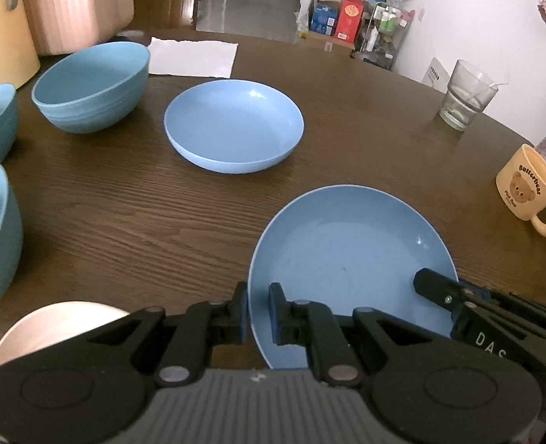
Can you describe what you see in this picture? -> A black gripper is at a tilted blue dish over a dark brown wooden table, with blue bowls, a white dish, a clear glass and a cream mug with a face around it.
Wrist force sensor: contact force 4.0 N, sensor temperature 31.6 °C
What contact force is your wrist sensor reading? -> My wrist sensor reads a contact force of 4.0 N.
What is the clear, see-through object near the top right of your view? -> A drinking glass
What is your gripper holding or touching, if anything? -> A blue plate or shallow bowl
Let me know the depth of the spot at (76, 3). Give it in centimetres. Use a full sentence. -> The distance from the camera to the spot at (76, 3) is 29.2 cm.
